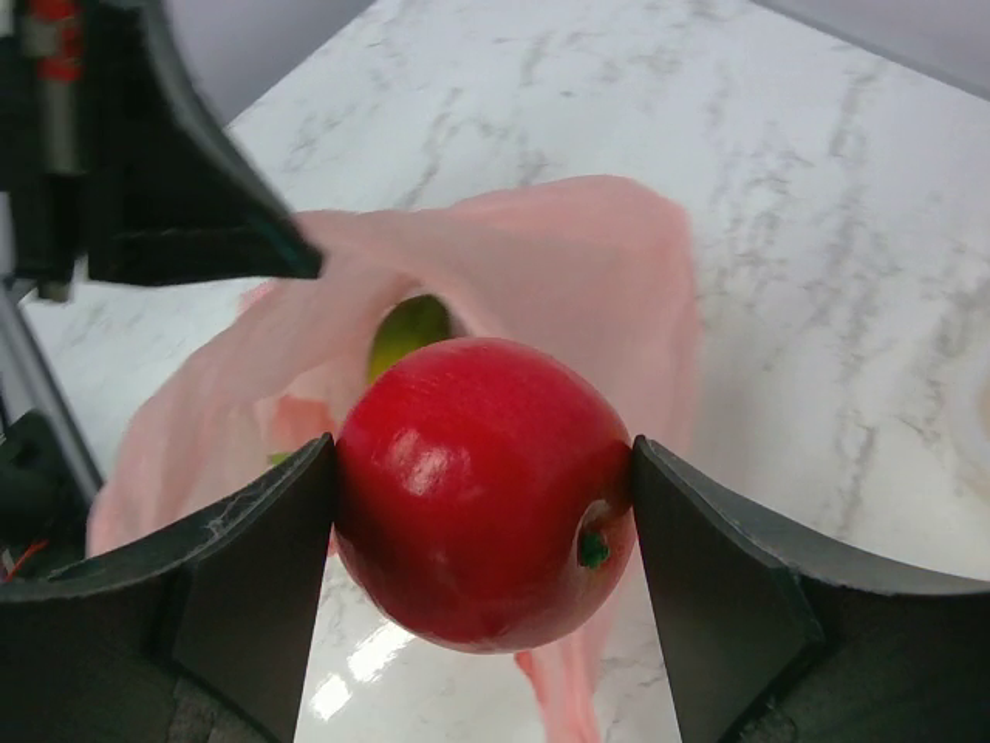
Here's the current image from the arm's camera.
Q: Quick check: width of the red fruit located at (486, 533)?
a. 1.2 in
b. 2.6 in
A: b.
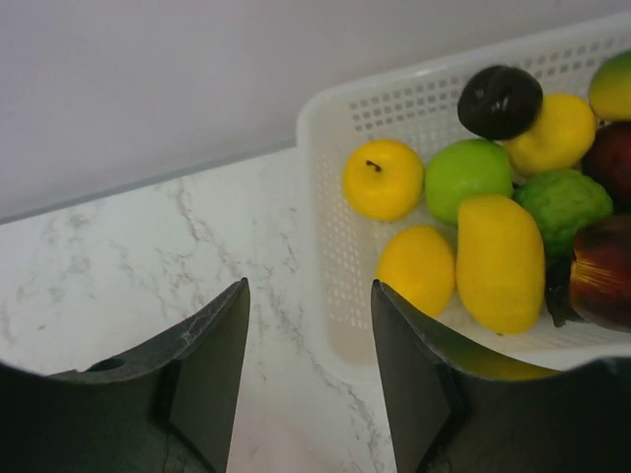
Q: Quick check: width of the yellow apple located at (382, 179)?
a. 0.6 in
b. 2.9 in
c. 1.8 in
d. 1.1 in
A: b.
